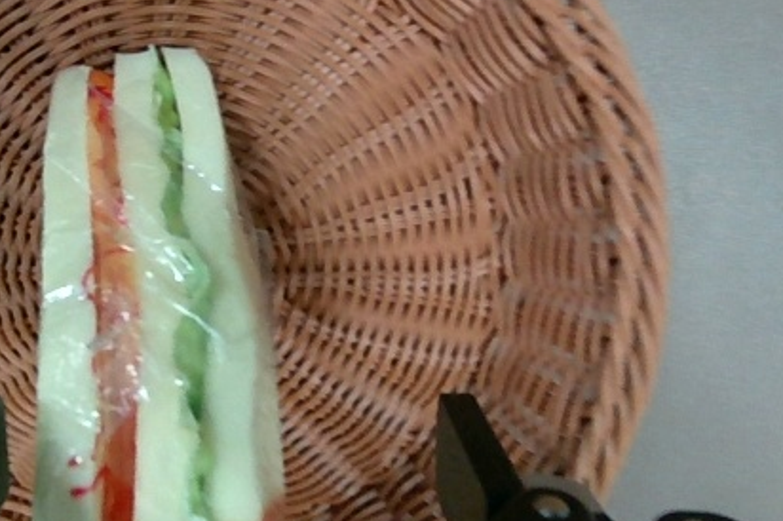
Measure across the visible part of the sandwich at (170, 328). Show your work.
True size ≈ 5.3 cm
Edge pixels: (40, 328), (268, 328)
Apparent size = 268 - 40 = 228 px
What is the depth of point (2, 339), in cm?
25.6
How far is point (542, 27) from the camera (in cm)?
19.5
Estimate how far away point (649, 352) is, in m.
0.203
